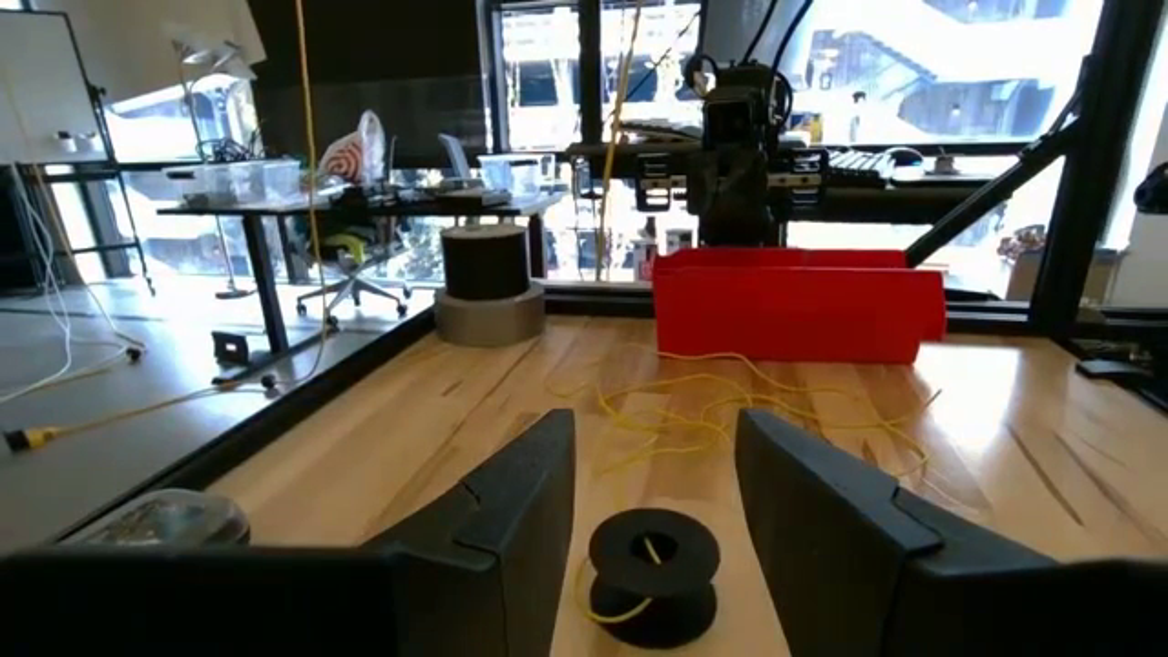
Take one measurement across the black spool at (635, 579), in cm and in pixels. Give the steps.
Actual size ≈ 5.6 cm
Edge pixels: (595, 579), (710, 579)
Size in pixels = 710 - 595 = 115 px
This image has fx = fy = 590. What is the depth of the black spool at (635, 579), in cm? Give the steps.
Depth = focal length × actual size / size in pixels = 590 × 5.6 / 115 = 28.7 cm
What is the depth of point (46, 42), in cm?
330.7
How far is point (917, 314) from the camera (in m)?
0.619
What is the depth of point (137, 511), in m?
0.346
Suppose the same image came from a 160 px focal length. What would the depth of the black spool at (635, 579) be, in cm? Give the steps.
Depth = focal length × actual size / size in pixels = 160 × 5.6 / 115 = 7.8 cm
